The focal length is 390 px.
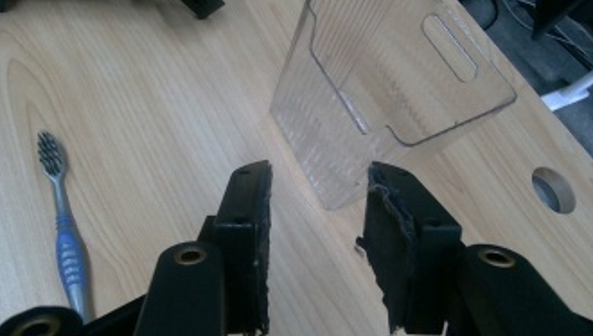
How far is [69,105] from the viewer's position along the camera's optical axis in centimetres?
26.6

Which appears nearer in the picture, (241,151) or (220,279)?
(220,279)

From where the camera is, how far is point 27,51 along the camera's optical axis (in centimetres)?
27.5

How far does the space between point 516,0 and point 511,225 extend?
6.306 feet

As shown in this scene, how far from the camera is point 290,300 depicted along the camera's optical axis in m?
0.25

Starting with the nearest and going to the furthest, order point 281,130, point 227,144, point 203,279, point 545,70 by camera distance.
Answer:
point 203,279 < point 227,144 < point 281,130 < point 545,70

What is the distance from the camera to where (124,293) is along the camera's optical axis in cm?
22.2

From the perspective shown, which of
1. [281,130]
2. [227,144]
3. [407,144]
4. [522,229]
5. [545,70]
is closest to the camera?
[407,144]

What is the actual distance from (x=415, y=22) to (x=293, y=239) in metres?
0.17

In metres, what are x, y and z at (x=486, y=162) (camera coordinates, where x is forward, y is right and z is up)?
(0.372, 0.177, 0.005)

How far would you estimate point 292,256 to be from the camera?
0.876 ft

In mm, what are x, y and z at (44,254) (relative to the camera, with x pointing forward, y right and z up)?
(218, -147, -50)

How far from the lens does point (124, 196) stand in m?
0.25

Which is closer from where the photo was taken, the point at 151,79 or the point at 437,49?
the point at 437,49

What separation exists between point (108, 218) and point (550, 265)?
35.4 cm

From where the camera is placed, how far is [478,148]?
37.9 centimetres

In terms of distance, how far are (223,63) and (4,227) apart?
0.20 metres

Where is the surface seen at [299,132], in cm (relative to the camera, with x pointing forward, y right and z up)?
(28.8, 0.2, 2.6)

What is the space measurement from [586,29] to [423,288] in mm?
2409

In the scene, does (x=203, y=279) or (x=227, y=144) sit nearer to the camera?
(x=203, y=279)

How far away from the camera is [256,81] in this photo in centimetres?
33.0

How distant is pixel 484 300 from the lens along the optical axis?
6.2 centimetres

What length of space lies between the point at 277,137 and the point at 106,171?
0.13 metres
